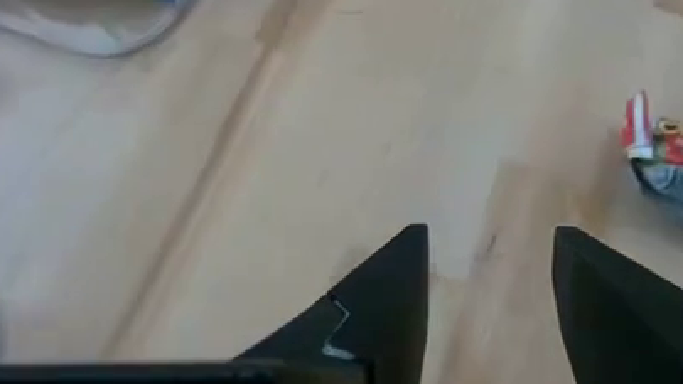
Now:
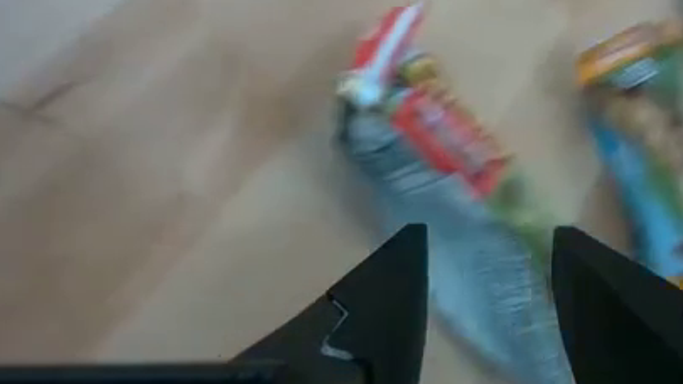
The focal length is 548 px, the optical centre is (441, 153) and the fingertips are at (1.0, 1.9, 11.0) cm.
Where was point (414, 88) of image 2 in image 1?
[668, 137]
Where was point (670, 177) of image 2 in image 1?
out of view
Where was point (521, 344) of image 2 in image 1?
out of view
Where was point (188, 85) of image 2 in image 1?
[544, 207]
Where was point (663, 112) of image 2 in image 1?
out of view
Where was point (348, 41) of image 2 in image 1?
[614, 136]
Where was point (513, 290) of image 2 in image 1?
out of view
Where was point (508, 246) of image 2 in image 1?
out of view
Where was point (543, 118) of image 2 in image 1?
out of view
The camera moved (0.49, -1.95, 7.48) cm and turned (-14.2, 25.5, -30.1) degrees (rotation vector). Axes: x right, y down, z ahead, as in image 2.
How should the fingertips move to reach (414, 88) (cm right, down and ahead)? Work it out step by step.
Match in image 1: (668, 137)
Lens distortion: small
Corrected for the turn = (668, 137) rotated by (14.2, -25.5, 30.1) degrees = (437, 58)
Parallax in y = 58 - 88 = -30 px
Pixels from centre = 58 - 153 = -95 px
Depth = (focal length × move down - pixels from centre × move ahead) / parallax = (548 × (-1.95) - (-95) × 7.48) / (-30) = (-1068.6 - (-710.6)) / (-30) = -358 / (-30) = 11.9 cm
Right of the camera = (x - centre x) × depth / focal length = (414 - 441) × 11.9 / 548 = -0.6 cm
Down from the camera = (y - centre y) × depth / focal length = (88 - 153) × 11.9 / 548 = -1.4 cm
Offset = (right, down, depth) - fingertips = (-0.6, -1.4, 11.9) - (1.0, 1.9, 11.0) = (-1.6, -3.3, 0.9) cm
Between the fingers? no
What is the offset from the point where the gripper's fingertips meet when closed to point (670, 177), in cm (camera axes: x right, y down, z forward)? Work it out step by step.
Match in image 1: out of view, so can't triangulate
Depth ≈ 17.8 cm
Right of the camera = (x - centre x) × depth / focal length = (670 - 441) × 17.8 / 548 = 7.4 cm
Down from the camera = (y - centre y) × depth / focal length = (177 - 153) × 17.8 / 548 = 0.8 cm
Offset = (right, down, depth) - fingertips = (7.4, 0.8, 17.8) - (1.0, 1.9, 11.0) = (6.4, -1.1, 6.8) cm
Between the fingers? no
